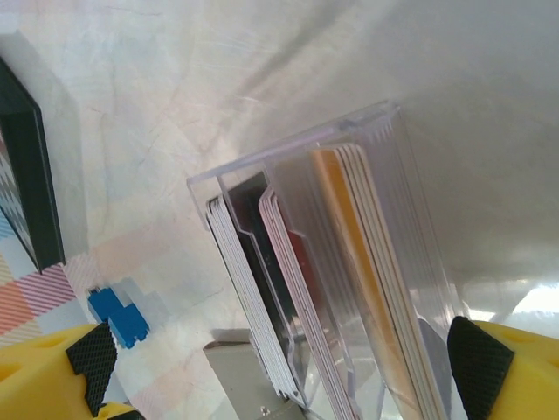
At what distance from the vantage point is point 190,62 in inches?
7.41

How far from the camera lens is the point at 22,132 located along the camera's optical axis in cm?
41.3

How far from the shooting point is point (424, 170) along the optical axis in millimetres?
122

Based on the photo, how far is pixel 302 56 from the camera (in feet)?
0.457

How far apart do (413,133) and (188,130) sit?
0.141 meters

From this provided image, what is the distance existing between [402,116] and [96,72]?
0.824 ft

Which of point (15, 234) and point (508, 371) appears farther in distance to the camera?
point (15, 234)

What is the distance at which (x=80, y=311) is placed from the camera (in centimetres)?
75.1

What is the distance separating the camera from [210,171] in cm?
20.2

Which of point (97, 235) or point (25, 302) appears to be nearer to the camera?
point (97, 235)

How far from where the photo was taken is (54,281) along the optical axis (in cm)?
73.2

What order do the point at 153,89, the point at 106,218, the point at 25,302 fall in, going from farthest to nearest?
the point at 25,302 → the point at 106,218 → the point at 153,89

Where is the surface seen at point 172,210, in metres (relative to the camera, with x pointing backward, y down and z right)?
(-0.267, -0.001, -0.080)

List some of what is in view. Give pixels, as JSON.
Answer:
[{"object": "cards", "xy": [348, 263]}]

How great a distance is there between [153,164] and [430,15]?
8.32 inches

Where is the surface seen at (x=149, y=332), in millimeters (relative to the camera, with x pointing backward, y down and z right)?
(-431, 153, -159)

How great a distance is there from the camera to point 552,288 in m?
0.108

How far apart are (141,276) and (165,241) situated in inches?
4.03
